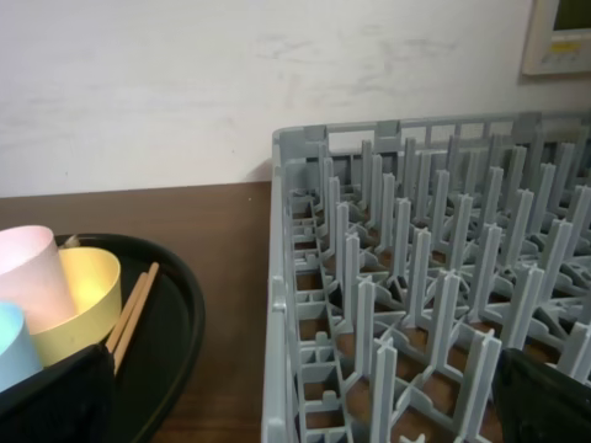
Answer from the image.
**Question:** Give me the range from the camera to the surface at (72, 65). Use a full sentence.
**Answer:** As far as I can tell, the surface at (72, 65) is 54.5 cm from the camera.

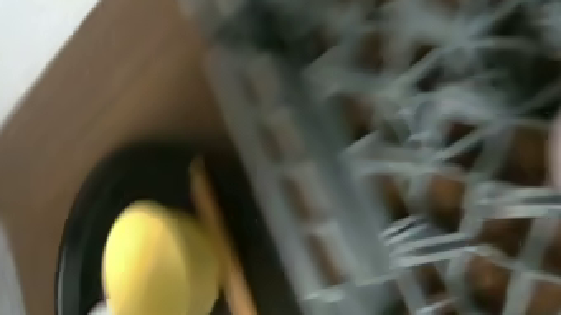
**Question:** Give me the range from the camera to the surface at (373, 239). Use a full sentence.
**Answer:** As far as I can tell, the surface at (373, 239) is 33.1 cm from the camera.

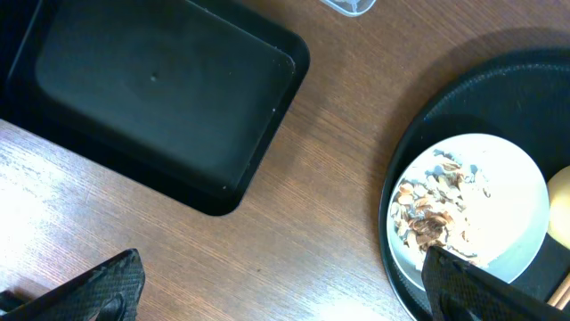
**Question:** Give me the range from the camera to the surface at (228, 150). Use a full sentence.
**Answer:** As far as I can tell, the surface at (228, 150) is 31.3 cm from the camera.

